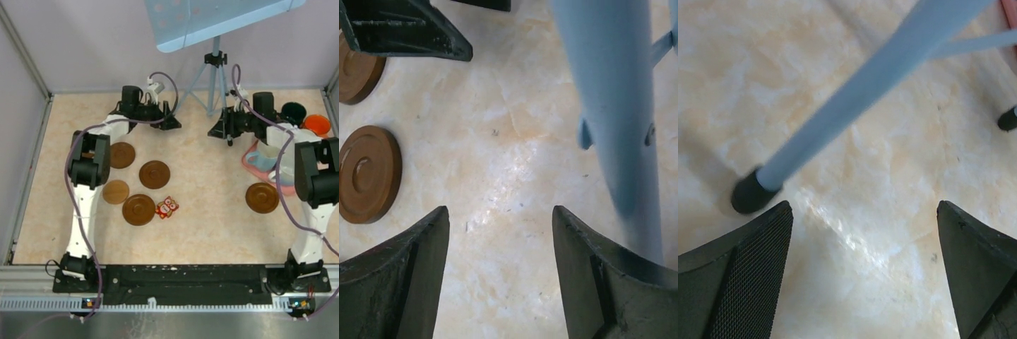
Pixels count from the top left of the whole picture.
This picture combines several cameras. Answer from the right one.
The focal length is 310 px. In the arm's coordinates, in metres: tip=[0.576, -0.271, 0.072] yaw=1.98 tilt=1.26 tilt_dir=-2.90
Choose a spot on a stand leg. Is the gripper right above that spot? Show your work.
Stand leg: at (856, 99)
Going straight down, the gripper lands at: (831, 222)
Offset right in the picture ≈ -0.028 m, after correcting for the viewing angle (in raw pixels, the point is right of the landing spot)
Offset up in the picture ≈ 0.026 m
Picture right, in the arm's axes = (cos(yaw), sin(yaw)) = (cos(1.98), sin(1.98)) = (-0.398, 0.917)
Picture up, in the arm's axes = (-sin(yaw), cos(yaw)) = (-0.917, -0.398)
Move = offset right × picture right + offset up × picture up = -0.028 × (-0.398, 0.917) + 0.026 × (-0.917, -0.398) = (-0.013, -0.036) m
Goal = tip + move = (0.576, -0.271) + (-0.013, -0.036) = (0.563, -0.307) m
Distance to move = √((-0.013)² + (-0.036)²) = 0.038 m
Lined up (within 0.02 m)? 0.038 ≥ 0.02, so no
